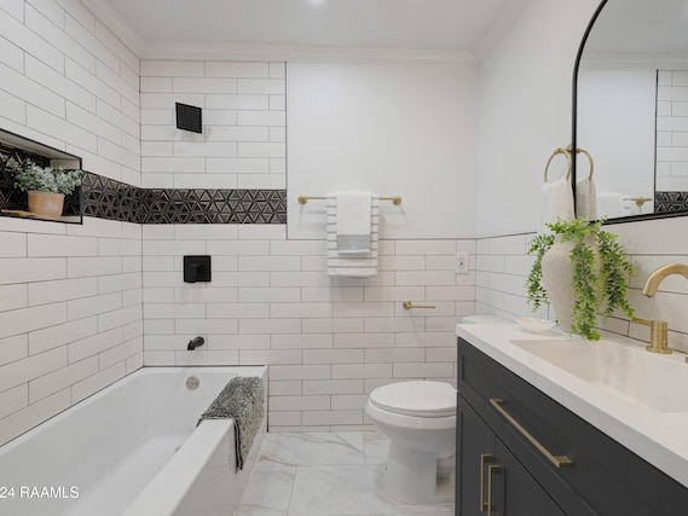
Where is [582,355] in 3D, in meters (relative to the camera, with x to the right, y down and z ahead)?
(0.74, 0.30, 1.13)

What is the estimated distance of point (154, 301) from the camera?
2473mm

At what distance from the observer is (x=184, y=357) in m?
2.48

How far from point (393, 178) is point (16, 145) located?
1900mm

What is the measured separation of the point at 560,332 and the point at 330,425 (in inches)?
67.1

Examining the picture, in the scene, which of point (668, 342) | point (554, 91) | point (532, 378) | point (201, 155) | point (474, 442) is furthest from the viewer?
point (201, 155)

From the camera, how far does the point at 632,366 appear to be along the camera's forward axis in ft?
3.32

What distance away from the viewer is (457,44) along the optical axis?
2.30 metres

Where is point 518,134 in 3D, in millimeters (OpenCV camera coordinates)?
(911, -643, 1919)

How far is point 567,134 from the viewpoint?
1.51m

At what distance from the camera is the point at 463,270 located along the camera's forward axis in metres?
2.46

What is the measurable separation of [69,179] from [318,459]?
1938 mm

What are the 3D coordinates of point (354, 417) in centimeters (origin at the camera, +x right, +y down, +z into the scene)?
(8, 106, 248)

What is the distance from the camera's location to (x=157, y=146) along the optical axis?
2442 mm

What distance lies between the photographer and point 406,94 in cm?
244

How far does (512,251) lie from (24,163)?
2.37 metres

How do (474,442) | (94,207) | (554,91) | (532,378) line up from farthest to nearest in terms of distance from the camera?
(94,207)
(554,91)
(474,442)
(532,378)

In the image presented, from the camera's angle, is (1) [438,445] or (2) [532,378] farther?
(1) [438,445]

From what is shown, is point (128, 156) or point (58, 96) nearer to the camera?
point (58, 96)

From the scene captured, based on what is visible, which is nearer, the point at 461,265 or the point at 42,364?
the point at 42,364

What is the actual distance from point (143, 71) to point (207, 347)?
1.81m

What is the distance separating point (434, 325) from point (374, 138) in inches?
51.2

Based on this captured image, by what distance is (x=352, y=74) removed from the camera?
2425 millimetres
